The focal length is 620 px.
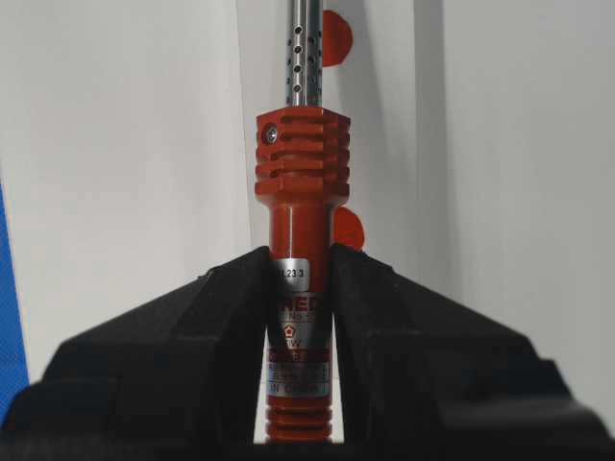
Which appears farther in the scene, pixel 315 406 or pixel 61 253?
pixel 61 253

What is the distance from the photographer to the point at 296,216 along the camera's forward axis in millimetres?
154

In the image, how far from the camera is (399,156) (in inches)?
7.77

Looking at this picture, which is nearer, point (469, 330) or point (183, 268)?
point (469, 330)

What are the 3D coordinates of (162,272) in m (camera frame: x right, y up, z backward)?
(-0.050, -0.012, -0.224)

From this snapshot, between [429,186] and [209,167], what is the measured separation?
0.253ft

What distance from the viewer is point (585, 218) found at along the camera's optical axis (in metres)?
0.22

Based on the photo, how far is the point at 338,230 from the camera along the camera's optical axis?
19.7 cm

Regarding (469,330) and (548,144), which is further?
(548,144)

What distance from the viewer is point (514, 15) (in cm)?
21.3

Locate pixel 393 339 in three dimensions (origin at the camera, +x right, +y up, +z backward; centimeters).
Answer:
(1.2, -1.4, -8.5)

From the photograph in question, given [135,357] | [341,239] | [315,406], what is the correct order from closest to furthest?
[135,357] → [315,406] → [341,239]

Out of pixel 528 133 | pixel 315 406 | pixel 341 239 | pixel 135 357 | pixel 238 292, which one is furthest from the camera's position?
pixel 528 133

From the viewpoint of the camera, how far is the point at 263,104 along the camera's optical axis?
19.3 centimetres

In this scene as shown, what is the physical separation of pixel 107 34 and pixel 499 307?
167 mm

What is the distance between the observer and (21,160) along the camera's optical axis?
21.9 cm

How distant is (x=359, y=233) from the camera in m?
0.20

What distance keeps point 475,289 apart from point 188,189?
10.8 cm

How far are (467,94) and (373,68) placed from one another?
43mm

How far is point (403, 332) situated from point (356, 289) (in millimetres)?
26

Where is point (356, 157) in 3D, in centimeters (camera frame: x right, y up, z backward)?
(1.7, 2.6, -19.7)

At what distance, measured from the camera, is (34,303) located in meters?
0.23

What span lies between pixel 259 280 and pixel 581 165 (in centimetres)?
14.1
